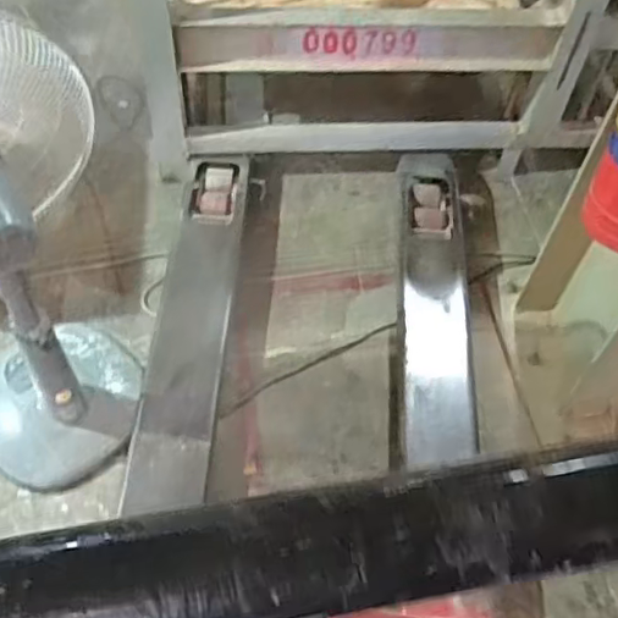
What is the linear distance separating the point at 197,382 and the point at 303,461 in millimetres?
270

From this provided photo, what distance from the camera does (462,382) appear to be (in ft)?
4.907

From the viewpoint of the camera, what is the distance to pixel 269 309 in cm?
165.9

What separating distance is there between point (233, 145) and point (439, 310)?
665mm

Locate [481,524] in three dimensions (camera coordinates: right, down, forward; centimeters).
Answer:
(3.8, 4.7, 15.7)

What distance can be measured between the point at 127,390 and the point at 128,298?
0.921 feet

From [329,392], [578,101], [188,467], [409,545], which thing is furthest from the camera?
[578,101]

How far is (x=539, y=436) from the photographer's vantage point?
5.117 ft

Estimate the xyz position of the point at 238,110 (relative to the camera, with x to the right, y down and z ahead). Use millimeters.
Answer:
(-208, -584, 2166)

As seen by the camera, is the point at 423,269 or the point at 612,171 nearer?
the point at 612,171

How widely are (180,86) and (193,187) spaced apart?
262 millimetres

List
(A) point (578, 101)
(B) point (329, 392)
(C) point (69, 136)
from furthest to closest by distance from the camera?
(A) point (578, 101), (B) point (329, 392), (C) point (69, 136)

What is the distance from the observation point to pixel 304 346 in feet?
5.345

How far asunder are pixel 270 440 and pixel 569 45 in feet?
3.745

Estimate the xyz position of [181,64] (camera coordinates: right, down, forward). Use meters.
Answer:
(-0.289, -0.552, 1.661)

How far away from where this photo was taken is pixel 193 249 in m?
1.688

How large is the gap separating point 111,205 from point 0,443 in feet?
2.262

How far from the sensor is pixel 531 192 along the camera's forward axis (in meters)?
1.961

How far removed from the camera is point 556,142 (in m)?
1.844

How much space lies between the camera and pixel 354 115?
221.7 cm

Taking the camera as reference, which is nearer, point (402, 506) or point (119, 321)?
point (402, 506)

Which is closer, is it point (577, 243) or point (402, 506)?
point (402, 506)

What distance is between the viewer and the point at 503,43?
67.01 inches
